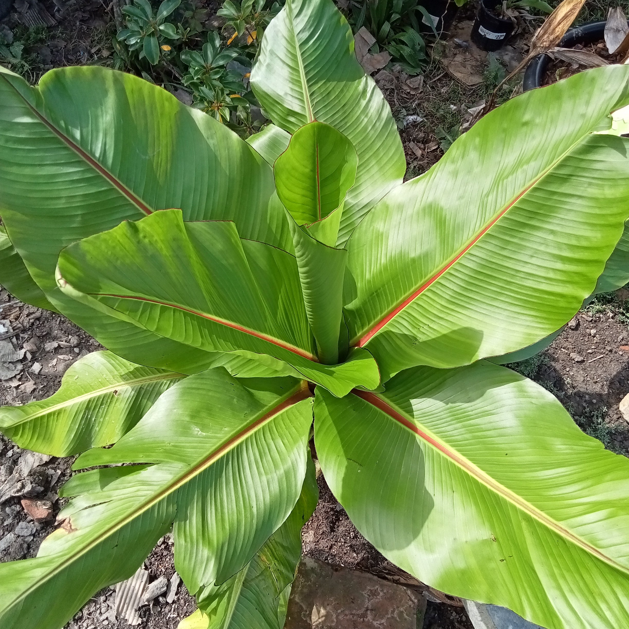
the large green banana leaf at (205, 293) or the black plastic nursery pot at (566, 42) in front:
large green banana leaf
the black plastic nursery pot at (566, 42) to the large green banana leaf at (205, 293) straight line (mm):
1251
